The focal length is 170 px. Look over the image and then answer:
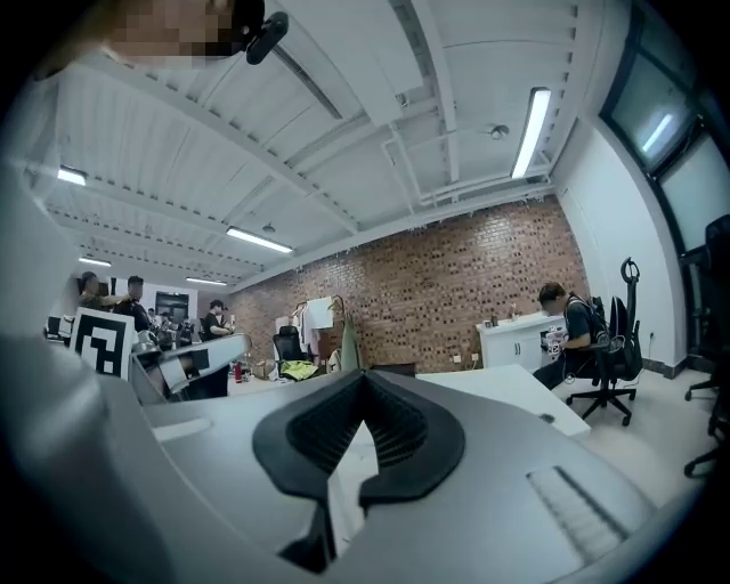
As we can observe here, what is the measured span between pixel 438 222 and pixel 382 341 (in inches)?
79.62

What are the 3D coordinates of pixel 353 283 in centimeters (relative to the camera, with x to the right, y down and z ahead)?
(-20.2, -4.5, 296.2)

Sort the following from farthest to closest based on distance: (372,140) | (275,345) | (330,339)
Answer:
(330,339) > (275,345) > (372,140)

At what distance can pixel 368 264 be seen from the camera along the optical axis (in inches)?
113.06

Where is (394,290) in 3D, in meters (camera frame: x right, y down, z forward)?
(0.452, 0.065, 2.613)

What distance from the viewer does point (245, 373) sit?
10.331 ft

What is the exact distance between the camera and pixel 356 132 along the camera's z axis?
54.14 inches

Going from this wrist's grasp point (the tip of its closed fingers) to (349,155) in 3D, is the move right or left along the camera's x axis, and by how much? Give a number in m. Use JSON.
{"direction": "left", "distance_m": 0.162}

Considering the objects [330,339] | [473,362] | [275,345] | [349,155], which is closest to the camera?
[349,155]

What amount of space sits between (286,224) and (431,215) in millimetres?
2387

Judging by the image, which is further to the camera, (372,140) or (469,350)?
(469,350)

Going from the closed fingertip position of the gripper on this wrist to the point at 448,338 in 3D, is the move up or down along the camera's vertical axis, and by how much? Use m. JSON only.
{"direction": "down", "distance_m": 0.661}

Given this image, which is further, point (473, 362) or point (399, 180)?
point (473, 362)

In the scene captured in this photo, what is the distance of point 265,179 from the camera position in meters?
1.742

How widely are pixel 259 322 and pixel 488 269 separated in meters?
5.065

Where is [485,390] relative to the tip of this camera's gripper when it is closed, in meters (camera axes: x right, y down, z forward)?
(0.462, 0.343, 0.405)

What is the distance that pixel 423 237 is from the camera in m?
2.505

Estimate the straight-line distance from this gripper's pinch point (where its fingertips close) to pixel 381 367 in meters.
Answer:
0.876

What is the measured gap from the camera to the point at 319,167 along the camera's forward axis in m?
1.753

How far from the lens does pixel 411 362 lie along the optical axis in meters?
2.343

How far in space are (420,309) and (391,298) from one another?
18.39 inches

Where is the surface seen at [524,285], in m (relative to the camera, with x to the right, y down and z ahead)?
(2.104, -0.004, 1.791)

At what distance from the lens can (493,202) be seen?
2.011m

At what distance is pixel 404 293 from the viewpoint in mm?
2530

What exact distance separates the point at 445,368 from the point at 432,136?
2.885 metres

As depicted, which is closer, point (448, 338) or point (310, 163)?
point (310, 163)

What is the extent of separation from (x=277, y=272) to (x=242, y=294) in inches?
77.44
